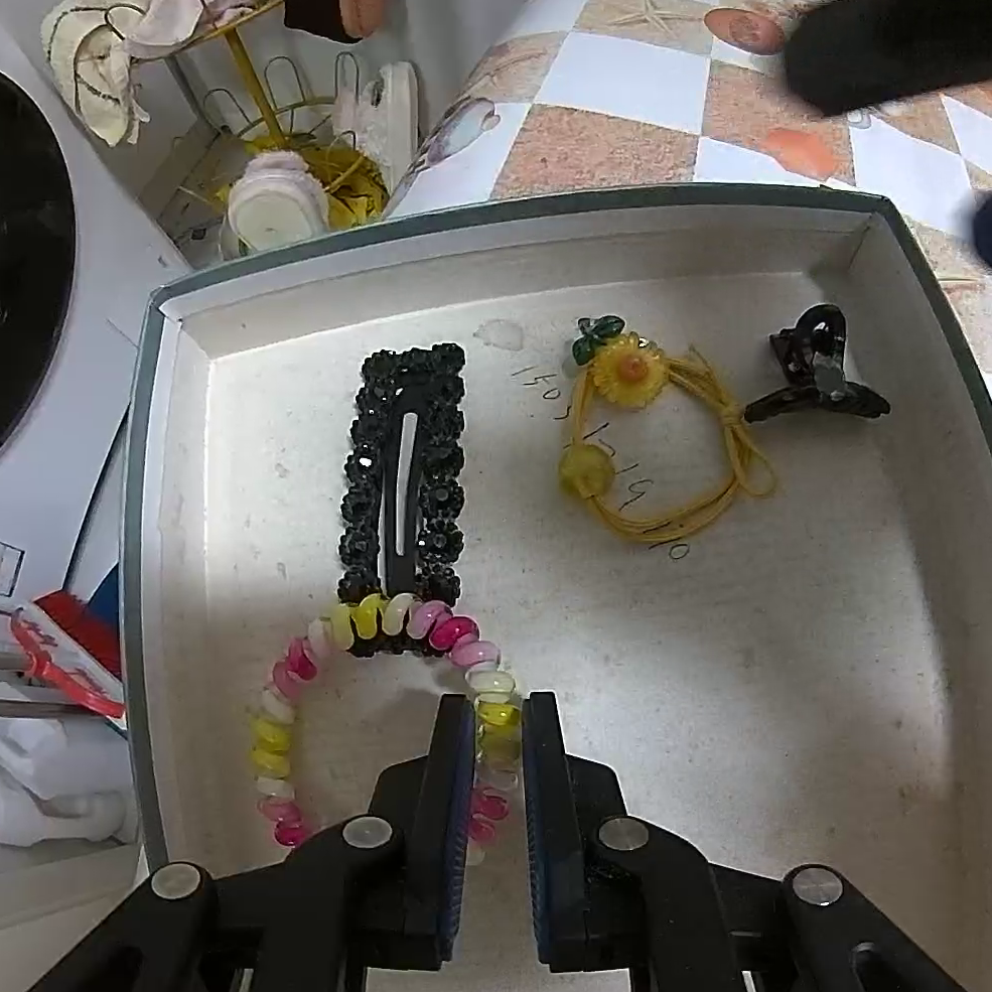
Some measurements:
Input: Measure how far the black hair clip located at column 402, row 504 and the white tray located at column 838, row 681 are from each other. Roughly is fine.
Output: 0.12m
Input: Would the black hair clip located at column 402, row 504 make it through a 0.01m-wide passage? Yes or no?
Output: no
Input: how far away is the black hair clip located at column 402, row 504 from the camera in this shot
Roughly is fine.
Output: 0.14m
